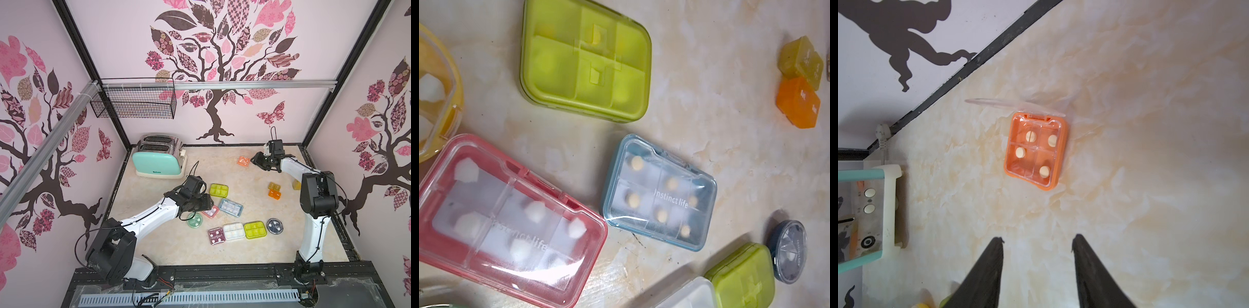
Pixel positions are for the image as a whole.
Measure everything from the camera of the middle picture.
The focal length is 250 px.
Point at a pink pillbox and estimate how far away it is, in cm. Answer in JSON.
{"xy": [502, 223], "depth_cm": 14.9}
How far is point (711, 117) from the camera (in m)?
0.26
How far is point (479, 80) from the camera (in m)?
0.16
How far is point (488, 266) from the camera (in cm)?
14.5
